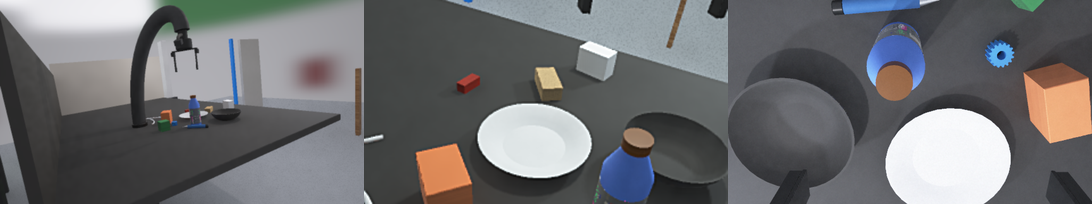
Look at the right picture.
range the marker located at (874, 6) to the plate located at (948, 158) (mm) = 235
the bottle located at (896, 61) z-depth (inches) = 10
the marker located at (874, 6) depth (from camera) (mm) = 360
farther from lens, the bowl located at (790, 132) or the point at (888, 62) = bowl located at (790, 132)
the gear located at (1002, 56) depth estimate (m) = 0.39
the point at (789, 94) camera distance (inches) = 16
